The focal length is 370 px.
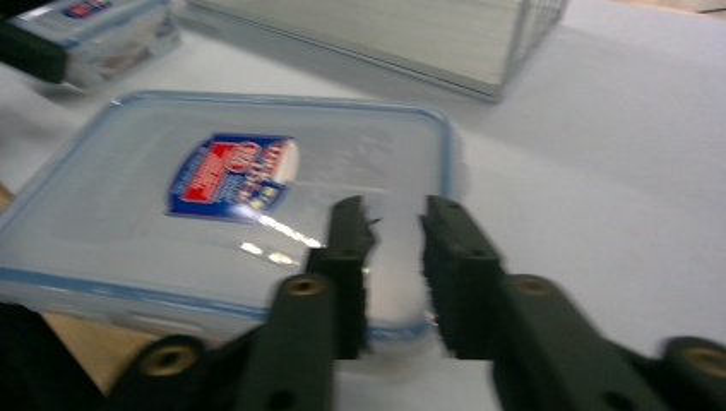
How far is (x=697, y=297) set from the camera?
19.0 cm

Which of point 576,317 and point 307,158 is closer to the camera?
point 576,317

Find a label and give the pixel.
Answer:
(232, 175)

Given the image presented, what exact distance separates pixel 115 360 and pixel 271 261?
0.113 meters

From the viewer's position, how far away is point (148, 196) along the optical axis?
0.586ft

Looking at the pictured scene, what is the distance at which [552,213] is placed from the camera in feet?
0.746

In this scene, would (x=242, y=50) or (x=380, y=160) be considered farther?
(x=242, y=50)

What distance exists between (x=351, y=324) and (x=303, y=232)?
0.091 metres

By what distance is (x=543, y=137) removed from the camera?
26.9 centimetres

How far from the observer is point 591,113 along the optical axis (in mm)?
281

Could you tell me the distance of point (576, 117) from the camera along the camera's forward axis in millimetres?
280

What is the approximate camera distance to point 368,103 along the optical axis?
0.212m

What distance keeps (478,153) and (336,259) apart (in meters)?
0.213

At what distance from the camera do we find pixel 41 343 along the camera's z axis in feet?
0.643

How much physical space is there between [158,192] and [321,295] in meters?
0.146

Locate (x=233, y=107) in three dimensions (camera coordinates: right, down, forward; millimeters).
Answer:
(-76, -58, 220)

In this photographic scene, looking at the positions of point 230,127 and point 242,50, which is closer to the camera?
point 230,127

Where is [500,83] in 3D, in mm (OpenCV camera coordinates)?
(106, -93, 284)
